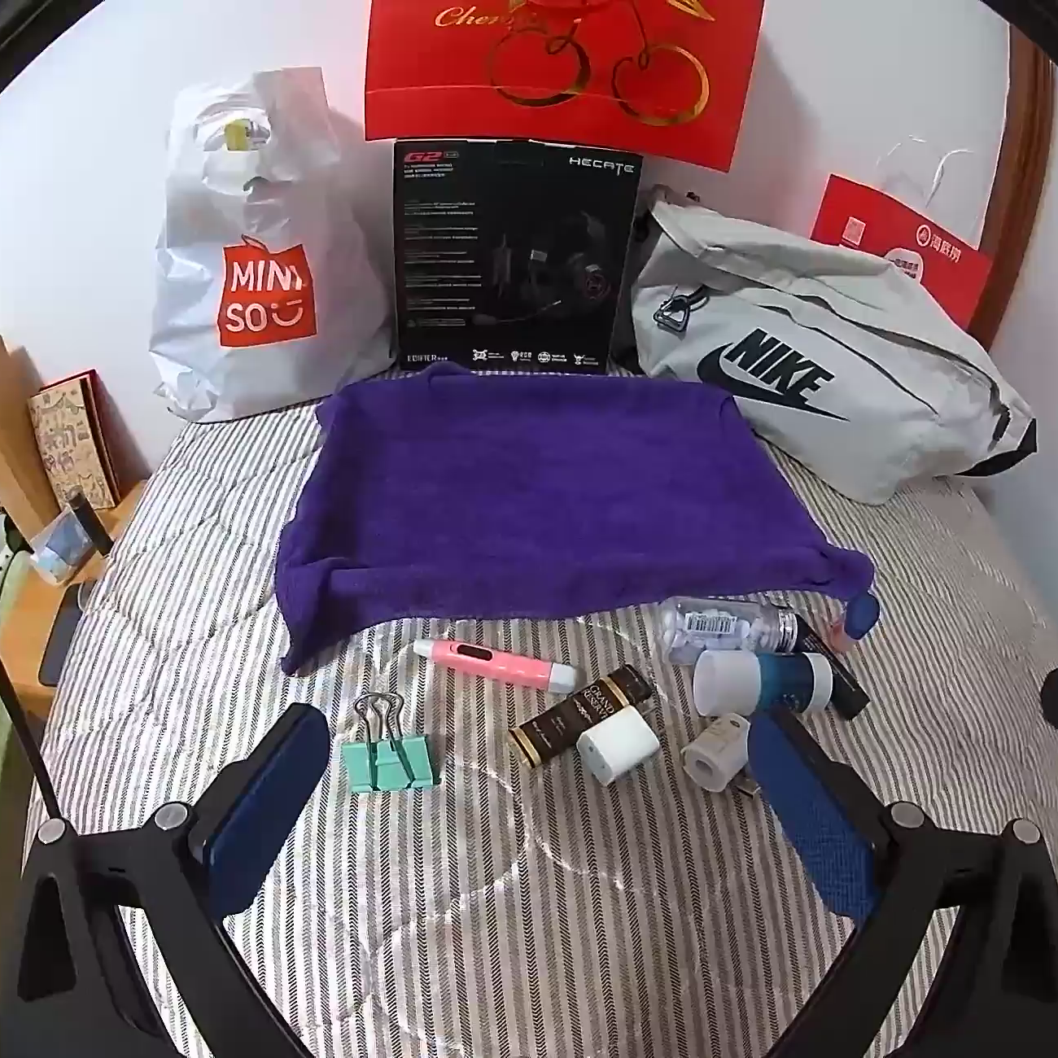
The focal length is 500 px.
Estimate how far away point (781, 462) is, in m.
0.420
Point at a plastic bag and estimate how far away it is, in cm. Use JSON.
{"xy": [247, 269], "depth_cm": 28.6}
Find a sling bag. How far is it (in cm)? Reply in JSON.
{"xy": [833, 375], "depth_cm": 34.7}
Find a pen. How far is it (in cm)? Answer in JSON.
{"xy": [496, 666], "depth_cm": 25.7}
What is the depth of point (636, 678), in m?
0.261
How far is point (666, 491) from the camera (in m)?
0.367
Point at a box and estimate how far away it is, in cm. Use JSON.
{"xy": [516, 257], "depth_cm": 38.2}
